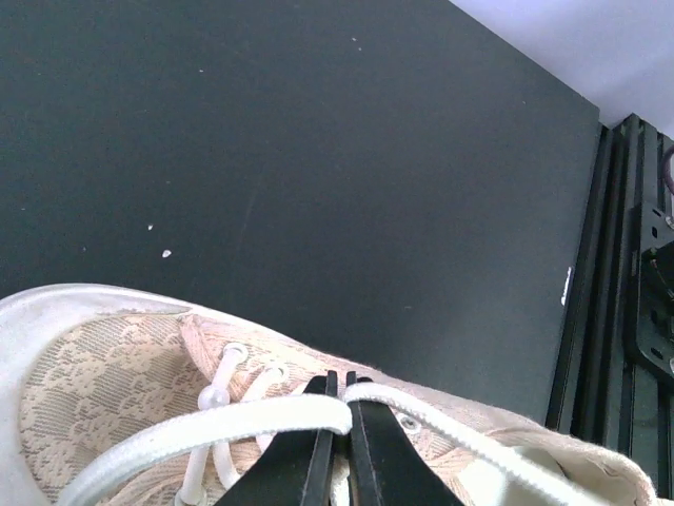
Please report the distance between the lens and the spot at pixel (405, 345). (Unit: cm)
Roughly 23.3 centimeters from the viewpoint.
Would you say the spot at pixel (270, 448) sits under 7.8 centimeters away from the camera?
yep
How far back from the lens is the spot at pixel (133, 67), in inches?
Roughly 10.5 inches.
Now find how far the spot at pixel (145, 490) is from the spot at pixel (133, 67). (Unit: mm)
They're about 255 millimeters apart.
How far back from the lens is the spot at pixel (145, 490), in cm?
Looks like 11.5 centimeters.
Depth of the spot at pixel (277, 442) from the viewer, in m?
About 0.063 meters from the camera.
